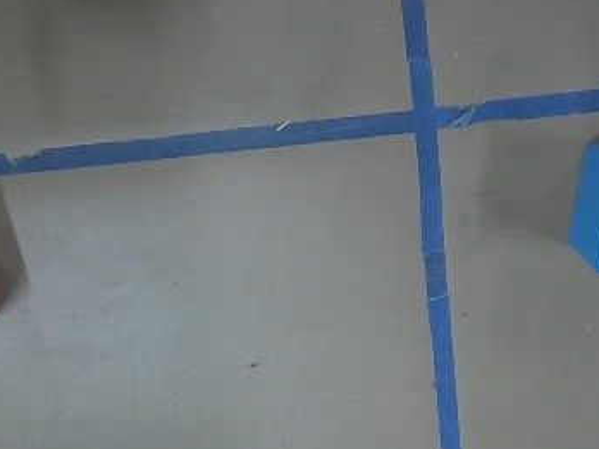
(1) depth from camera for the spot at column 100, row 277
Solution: 39.0 centimetres
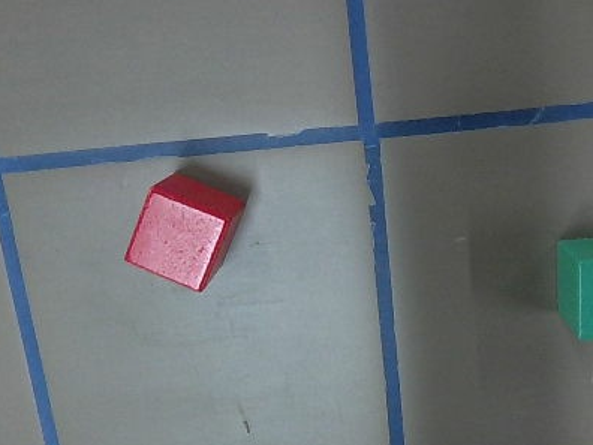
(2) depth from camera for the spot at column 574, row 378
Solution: 44.9 centimetres
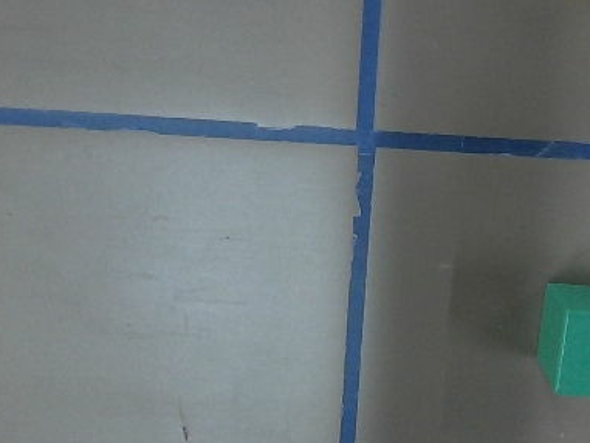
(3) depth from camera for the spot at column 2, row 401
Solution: 47.9 centimetres
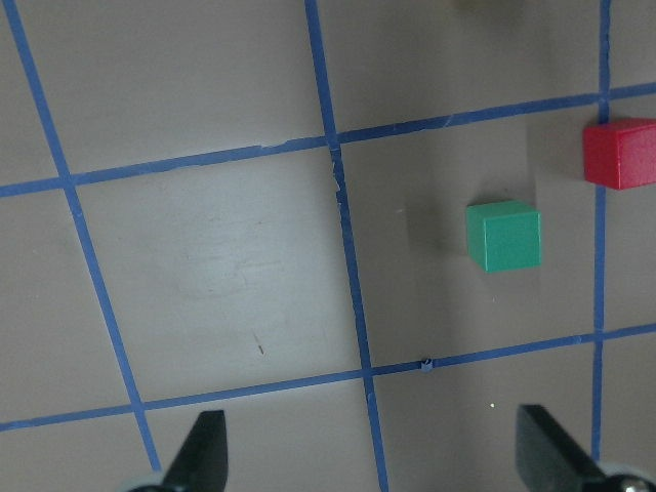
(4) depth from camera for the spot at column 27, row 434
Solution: 49.8 centimetres
